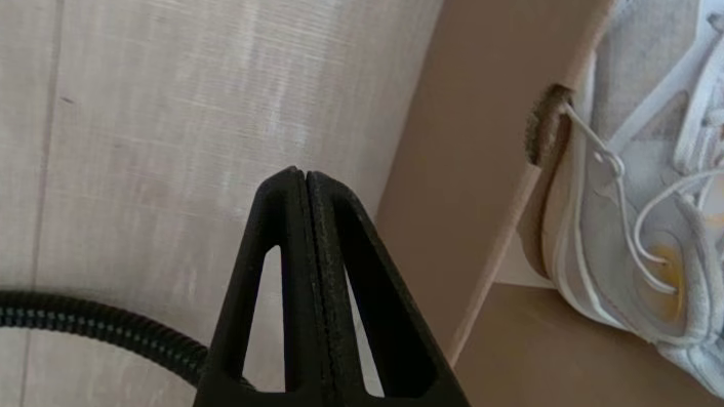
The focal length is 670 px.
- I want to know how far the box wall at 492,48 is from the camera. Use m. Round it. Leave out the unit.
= 0.28
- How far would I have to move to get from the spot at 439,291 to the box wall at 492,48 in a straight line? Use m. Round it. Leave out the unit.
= 0.10
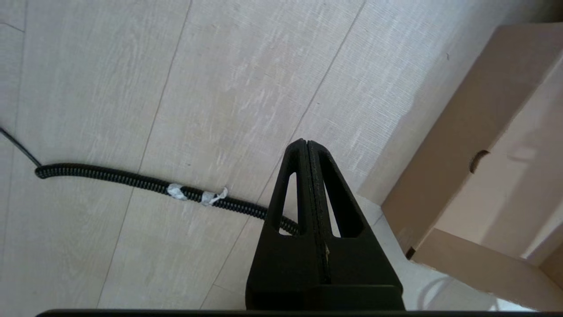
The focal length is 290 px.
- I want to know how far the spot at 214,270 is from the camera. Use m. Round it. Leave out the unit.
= 0.58
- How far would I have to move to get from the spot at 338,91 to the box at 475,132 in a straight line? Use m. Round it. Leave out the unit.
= 0.18
